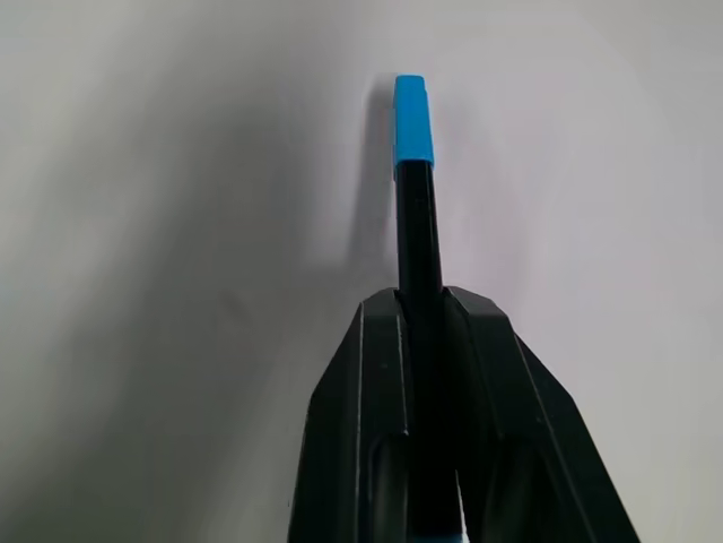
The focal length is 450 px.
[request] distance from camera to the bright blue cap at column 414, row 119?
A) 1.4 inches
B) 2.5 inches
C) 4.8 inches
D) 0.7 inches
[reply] C) 4.8 inches
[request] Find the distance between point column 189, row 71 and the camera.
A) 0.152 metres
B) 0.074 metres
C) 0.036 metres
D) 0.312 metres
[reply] A) 0.152 metres
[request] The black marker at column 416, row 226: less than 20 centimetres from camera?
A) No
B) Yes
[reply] B) Yes
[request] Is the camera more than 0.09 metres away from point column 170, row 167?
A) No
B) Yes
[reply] B) Yes
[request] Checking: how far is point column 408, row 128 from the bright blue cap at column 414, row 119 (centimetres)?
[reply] 0.4 centimetres
